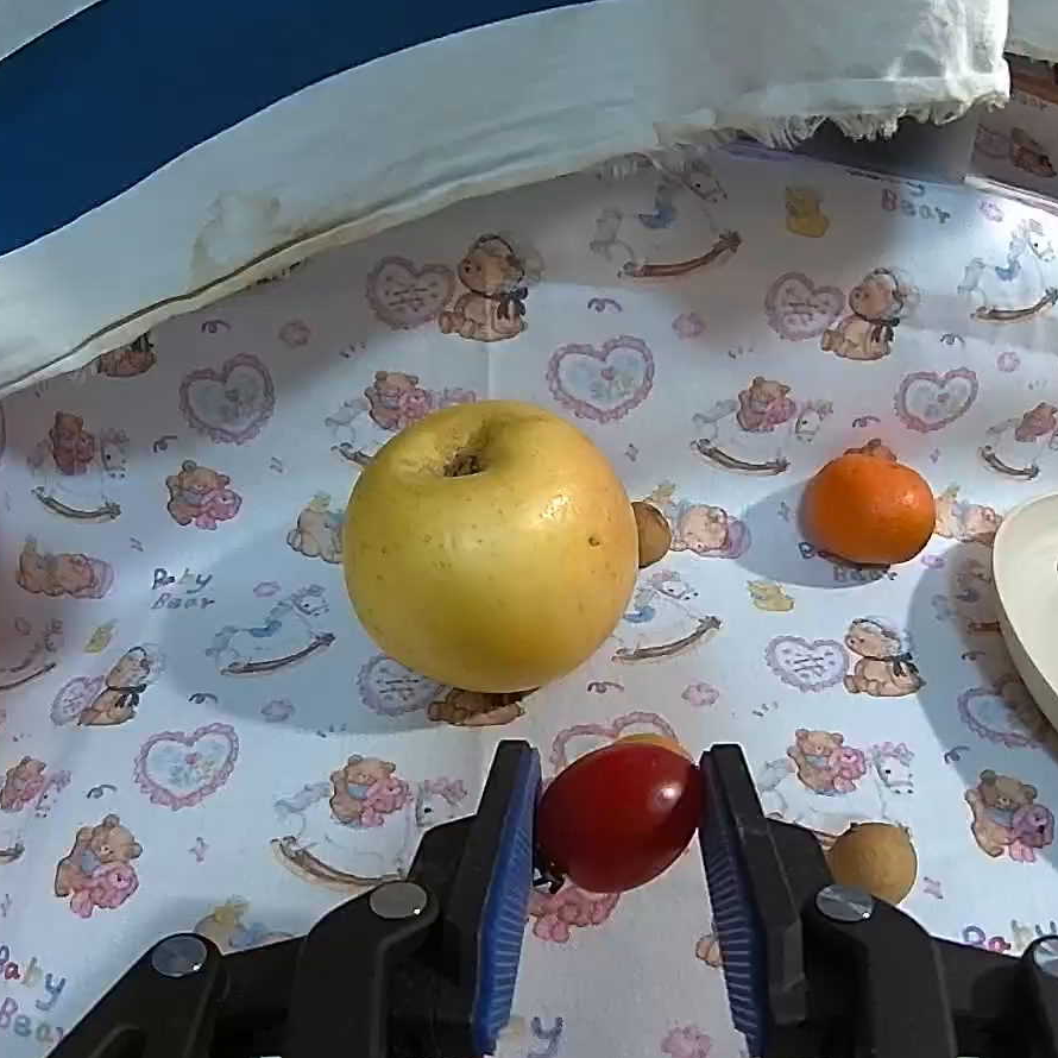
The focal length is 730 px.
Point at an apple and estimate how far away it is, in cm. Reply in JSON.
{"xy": [492, 556], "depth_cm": 17.6}
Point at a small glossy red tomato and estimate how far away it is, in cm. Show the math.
Location: (617, 813)
Opposite edges: (555, 778), (682, 849)
Apparent size = √((682 − 555)² + (849 − 778)²) = 145 px
Physical size ≈ 2.3 cm
Distance = focal length × physical size / apparent size = 730 × 2.3 / 145 = 11.6 cm
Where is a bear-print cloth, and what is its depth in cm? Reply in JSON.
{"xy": [162, 728], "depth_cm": 19.8}
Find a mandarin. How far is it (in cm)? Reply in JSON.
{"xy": [868, 508], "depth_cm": 25.0}
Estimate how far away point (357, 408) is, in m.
0.24
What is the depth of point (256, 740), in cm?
19.8
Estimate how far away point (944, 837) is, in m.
0.18
